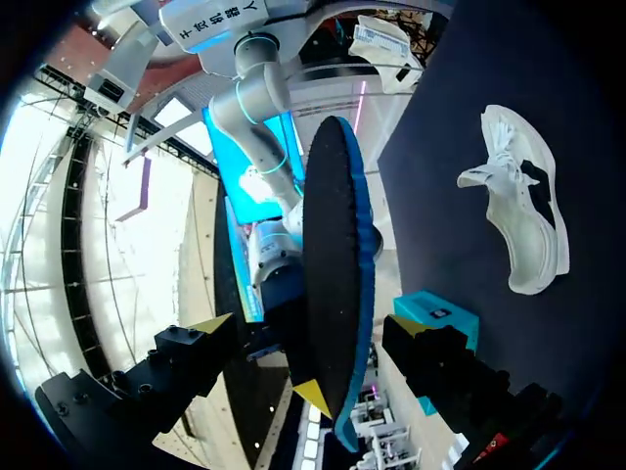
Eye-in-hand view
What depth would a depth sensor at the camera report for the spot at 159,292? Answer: ~13.0 feet
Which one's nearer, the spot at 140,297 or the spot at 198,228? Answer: the spot at 140,297
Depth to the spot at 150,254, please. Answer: ~12.4 feet
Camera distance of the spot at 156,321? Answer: ~12.0 feet
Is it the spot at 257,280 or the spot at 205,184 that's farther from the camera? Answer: the spot at 205,184
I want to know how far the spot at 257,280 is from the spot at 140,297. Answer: ~16.6 feet
